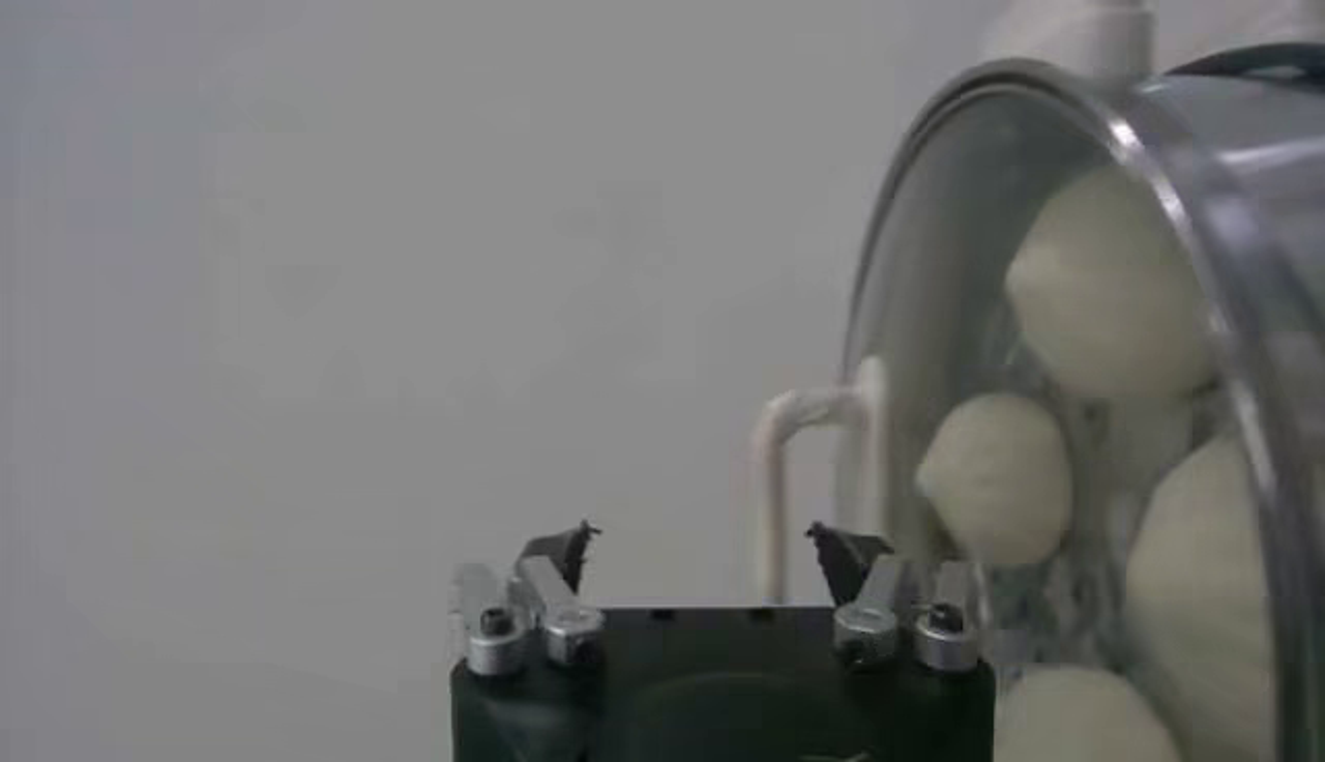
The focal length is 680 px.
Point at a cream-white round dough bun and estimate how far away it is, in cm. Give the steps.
Location: (996, 473)
Endpoints: (955, 408), (1053, 551)
Apparent size = √((1053 − 955)² + (551 − 408)²) = 173 px
Actual size ≈ 6.6 cm
Depth = focal length × actual size / apparent size = 680 × 6.6 / 173 = 25.9 cm
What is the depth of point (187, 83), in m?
0.514
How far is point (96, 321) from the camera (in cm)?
51.0
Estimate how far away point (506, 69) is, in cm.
51.2
